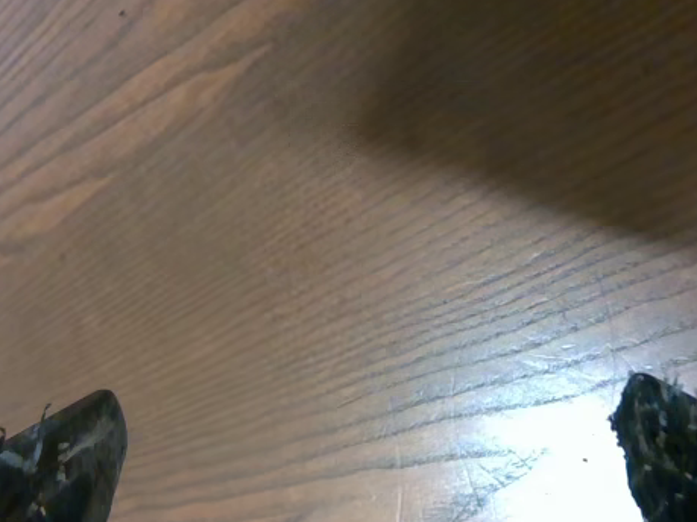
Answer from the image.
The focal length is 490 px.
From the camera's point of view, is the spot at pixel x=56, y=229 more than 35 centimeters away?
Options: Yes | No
No

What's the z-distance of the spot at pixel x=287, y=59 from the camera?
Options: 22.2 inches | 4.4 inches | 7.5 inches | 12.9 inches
7.5 inches

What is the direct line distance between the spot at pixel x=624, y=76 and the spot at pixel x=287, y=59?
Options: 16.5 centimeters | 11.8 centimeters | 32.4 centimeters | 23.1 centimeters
11.8 centimeters

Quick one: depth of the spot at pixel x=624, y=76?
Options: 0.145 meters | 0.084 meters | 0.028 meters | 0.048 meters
0.145 meters

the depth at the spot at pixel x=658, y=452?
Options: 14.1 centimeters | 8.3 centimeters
8.3 centimeters

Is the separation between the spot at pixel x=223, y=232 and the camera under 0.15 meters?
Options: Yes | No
No

